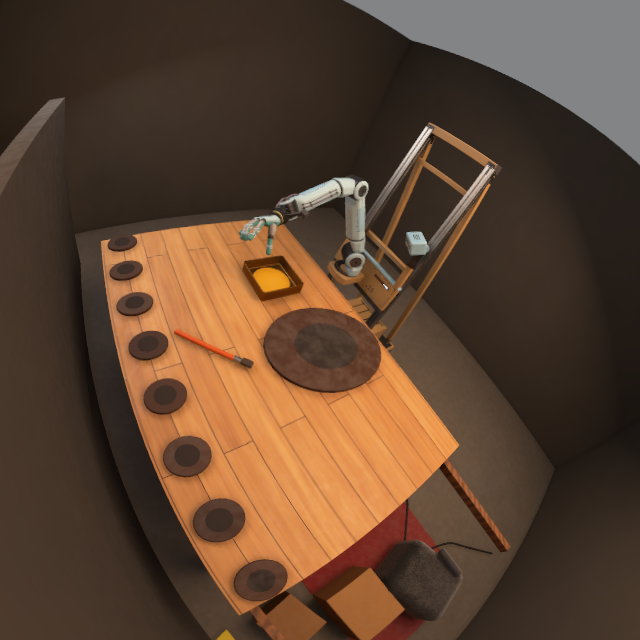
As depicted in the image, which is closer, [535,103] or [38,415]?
[38,415]

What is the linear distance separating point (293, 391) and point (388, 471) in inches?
18.77

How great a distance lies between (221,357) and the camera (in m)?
1.095

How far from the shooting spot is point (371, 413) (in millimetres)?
1161

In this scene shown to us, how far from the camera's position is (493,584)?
4.386ft

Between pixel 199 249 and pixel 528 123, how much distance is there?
289.5cm

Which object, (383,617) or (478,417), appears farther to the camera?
(478,417)

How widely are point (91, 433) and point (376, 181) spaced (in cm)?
367.9

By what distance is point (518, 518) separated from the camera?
1.779m

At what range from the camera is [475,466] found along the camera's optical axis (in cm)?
203.5

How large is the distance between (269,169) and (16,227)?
2.933 metres

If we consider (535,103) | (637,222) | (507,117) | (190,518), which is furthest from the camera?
(507,117)

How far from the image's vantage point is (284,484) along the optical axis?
864 millimetres

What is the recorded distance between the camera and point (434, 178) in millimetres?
2792

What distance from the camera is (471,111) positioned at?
2201 millimetres

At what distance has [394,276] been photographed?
3420mm

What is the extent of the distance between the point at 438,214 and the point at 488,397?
1.972 metres

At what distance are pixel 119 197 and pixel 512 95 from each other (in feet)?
12.500

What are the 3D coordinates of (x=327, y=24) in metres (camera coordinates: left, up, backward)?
(-0.071, 2.793, -1.851)

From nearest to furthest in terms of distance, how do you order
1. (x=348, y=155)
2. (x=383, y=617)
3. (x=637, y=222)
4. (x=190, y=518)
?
(x=190, y=518)
(x=383, y=617)
(x=637, y=222)
(x=348, y=155)

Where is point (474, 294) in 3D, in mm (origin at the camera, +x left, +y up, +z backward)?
(-1589, 262, -2800)

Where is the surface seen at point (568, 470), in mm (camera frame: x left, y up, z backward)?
(-2500, -1514, -2009)

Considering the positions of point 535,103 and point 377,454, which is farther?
point 535,103
